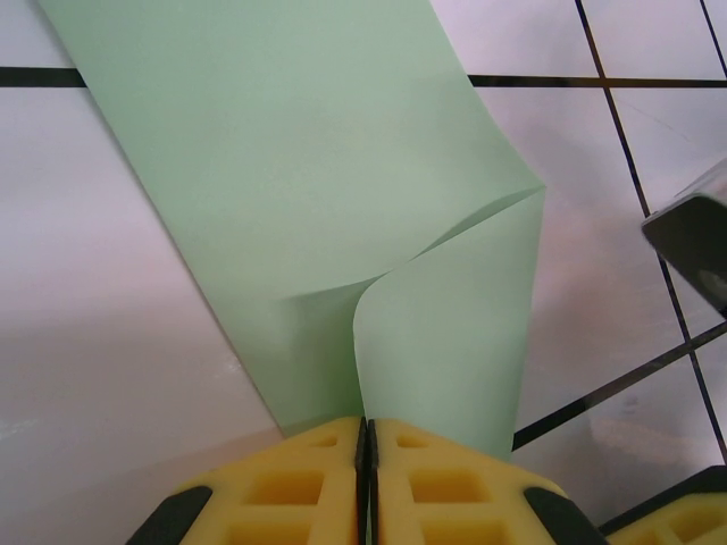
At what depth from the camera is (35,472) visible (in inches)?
2.83

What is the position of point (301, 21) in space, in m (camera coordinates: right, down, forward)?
(-0.015, -0.063, 0.111)

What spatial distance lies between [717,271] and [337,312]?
0.269 feet

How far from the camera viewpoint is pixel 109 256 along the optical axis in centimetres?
8.2

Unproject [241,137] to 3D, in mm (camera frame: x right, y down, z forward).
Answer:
(-26, -30, 98)

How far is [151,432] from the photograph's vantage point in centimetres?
8.0

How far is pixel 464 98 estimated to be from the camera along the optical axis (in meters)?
0.131

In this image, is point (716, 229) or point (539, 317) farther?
point (539, 317)

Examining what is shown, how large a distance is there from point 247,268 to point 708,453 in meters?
0.165

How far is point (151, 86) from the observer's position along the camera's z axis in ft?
0.300

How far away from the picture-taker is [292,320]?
95mm

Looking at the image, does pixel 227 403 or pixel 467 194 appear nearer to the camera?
pixel 227 403

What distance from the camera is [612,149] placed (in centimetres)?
15.9

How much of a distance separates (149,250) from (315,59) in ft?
0.202

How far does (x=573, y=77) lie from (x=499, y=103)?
4.2 centimetres

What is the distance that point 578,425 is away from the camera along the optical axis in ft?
0.417

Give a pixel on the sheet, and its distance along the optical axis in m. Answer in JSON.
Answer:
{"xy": [297, 170], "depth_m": 0.103}

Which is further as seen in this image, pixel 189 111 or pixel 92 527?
pixel 189 111
